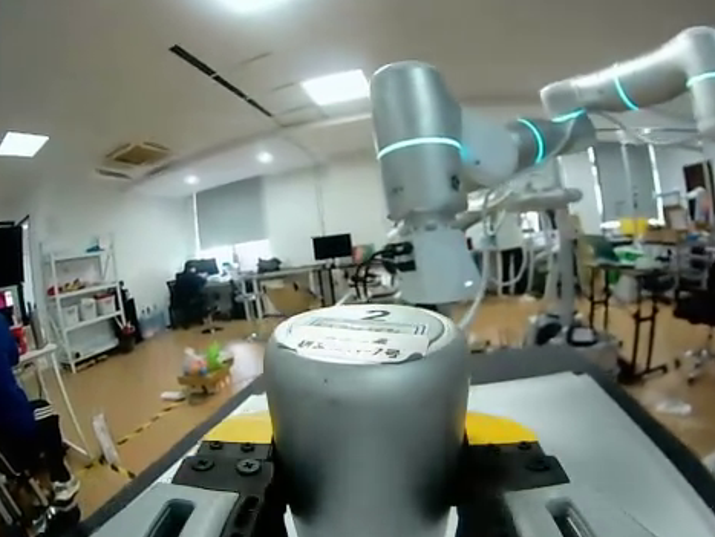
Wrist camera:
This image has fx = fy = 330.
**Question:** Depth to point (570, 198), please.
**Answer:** 157.8 cm

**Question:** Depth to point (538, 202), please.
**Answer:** 162.0 cm

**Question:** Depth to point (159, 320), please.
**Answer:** 469.7 cm

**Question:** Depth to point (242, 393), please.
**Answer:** 57.2 cm

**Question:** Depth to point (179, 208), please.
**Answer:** 529.1 cm

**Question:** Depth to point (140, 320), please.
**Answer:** 427.0 cm

